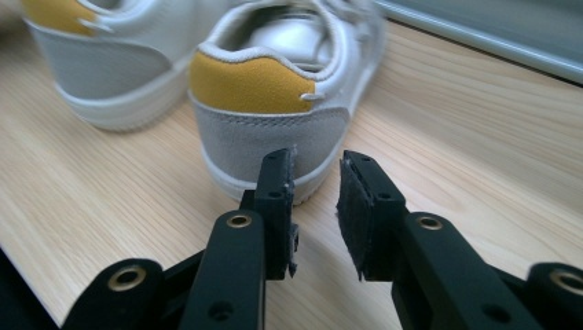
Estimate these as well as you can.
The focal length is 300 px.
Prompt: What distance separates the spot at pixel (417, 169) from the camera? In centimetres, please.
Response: 14.5 centimetres

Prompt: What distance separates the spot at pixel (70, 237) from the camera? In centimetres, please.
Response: 12.8 centimetres

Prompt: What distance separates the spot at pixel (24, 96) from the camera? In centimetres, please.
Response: 18.3 centimetres

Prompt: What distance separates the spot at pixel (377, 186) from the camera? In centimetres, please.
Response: 7.8 centimetres

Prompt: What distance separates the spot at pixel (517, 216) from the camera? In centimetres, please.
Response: 12.9 centimetres

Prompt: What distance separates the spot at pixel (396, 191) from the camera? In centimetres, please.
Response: 7.6 centimetres

